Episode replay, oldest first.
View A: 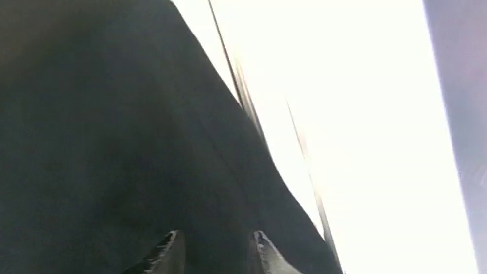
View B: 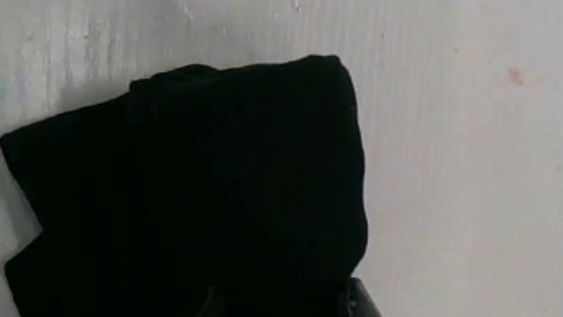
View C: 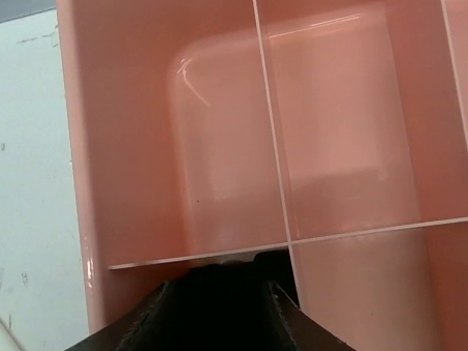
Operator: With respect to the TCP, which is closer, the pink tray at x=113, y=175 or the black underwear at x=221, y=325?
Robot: the black underwear
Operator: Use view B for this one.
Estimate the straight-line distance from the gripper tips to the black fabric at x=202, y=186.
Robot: 0.036 m
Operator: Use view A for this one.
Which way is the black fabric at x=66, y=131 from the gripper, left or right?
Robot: left
